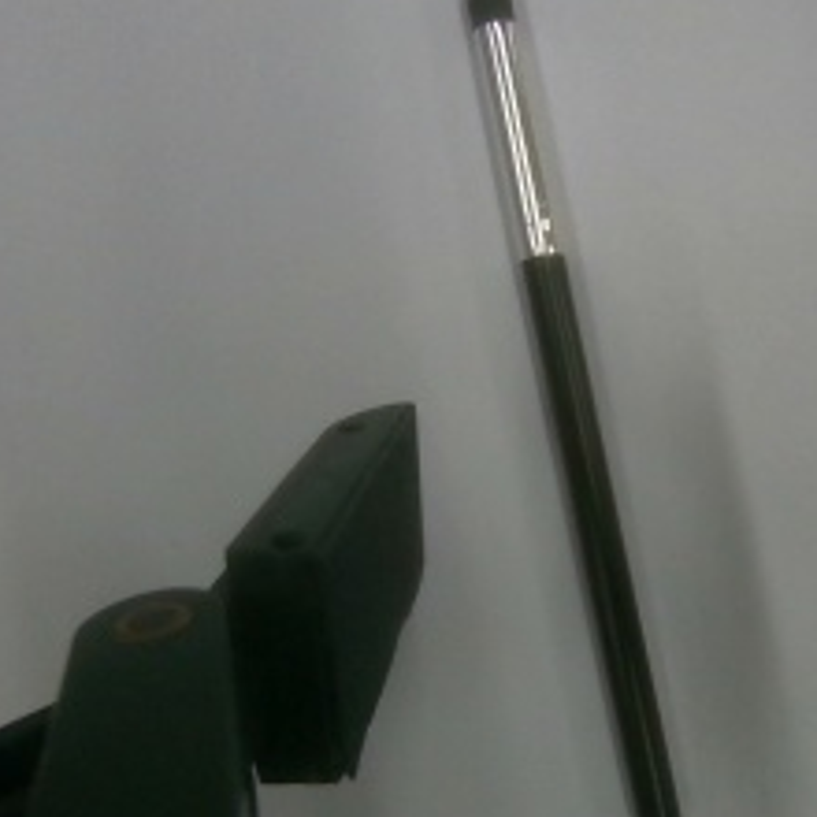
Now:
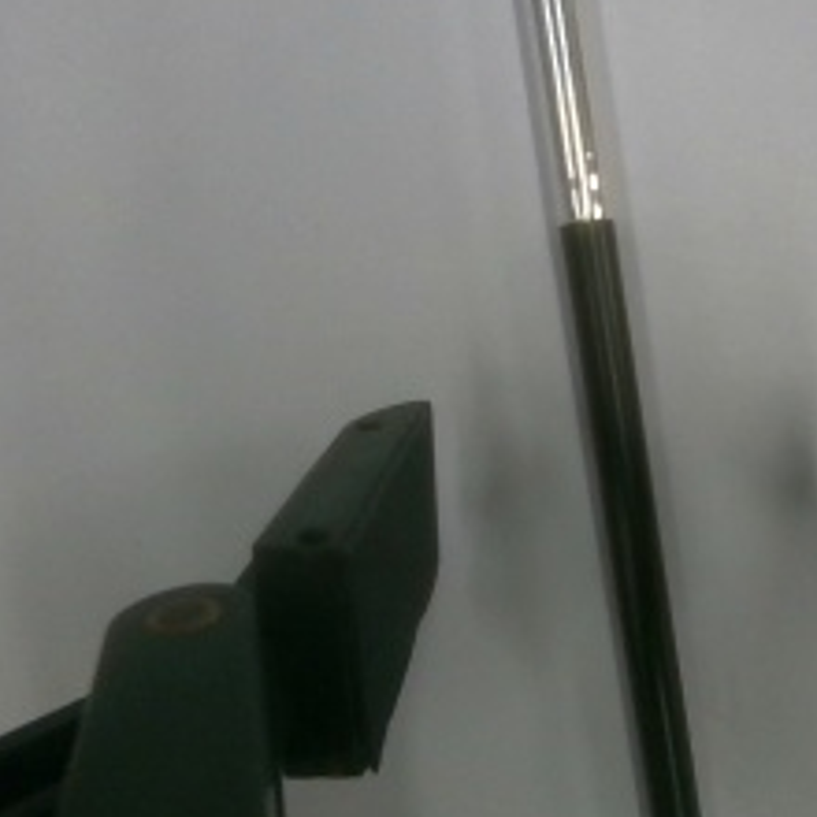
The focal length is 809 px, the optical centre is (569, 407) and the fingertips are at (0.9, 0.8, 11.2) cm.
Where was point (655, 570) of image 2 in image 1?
[624, 563]
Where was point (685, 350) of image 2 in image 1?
[638, 370]
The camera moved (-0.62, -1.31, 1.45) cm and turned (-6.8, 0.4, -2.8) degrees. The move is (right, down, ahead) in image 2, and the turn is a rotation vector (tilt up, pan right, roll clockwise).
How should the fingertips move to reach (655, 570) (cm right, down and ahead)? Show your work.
Match in image 1: (624, 563)
Lens distortion: small
Corrected for the turn = (624, 563) rotated by (6.8, -0.4, 2.8) degrees = (612, 467)
Parallax in y = 467 − 570 = -103 px
Pixels from centre = 467 − 407 = 60 px
Depth = (focal length × move down − pixels from centre × move ahead) / parallax = (809 × (-1.31) − 60 × 1.45) / (-103) = (-1059.79 − 87) / (-103) = -1146.79 / (-103) = 11.1 cm
Right of the camera = (x − centre x) × depth / focal length = (655 − 569) × 11.1 / 809 = 1.2 cm
Down from the camera = (y − centre y) × depth / focal length = (570 − 407) × 11.1 / 809 = 2.2 cm
Offset = (right, down, depth) − fingertips = (1.2, 2.2, 11.1) − (0.9, 0.8, 11.2) = (0.3, 1.4, -0.1) cm
Is that point where the fingertips would close? maybe
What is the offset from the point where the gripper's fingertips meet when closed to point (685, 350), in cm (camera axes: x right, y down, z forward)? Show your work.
Match in image 1: (638, 370)
Lens distortion: small
Corrected for the turn = (638, 370) rotated by (6.8, -0.4, 2.8) degrees = (637, 276)
Parallax in y = 276 − 350 = -74 px
Pixels from centre = 276 − 407 = -131 px
Depth = (focal length × move down − pixels from centre × move ahead) / parallax = (809 × (-1.31) − (-131) × 1.45) / (-74) = (-1059.79 − (-189.95)) / (-74) = -869.84 / (-74) = 11.8 cm
Right of the camera = (x − centre x) × depth / focal length = (685 − 569) × 11.8 / 809 = 1.7 cm
Down from the camera = (y − centre y) × depth / focal length = (350 − 407) × 11.8 / 809 = -0.8 cm
Offset = (right, down, depth) − fingertips = (1.7, -0.8, 11.8) − (0.9, 0.8, 11.2) = (0.8, -1.6, 0.6) cm
Is that point where the fingertips would close? maybe
